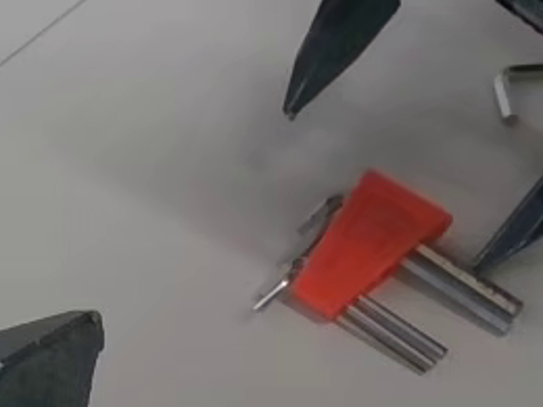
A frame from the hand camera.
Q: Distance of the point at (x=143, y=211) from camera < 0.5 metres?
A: Yes
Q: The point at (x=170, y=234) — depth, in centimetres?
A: 25.4 centimetres
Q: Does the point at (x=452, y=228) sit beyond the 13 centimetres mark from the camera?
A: Yes
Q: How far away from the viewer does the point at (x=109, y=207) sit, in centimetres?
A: 26.3 centimetres
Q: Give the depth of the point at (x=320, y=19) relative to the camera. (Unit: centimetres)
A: 25.8 centimetres
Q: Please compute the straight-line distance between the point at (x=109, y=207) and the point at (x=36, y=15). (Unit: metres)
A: 0.113 metres
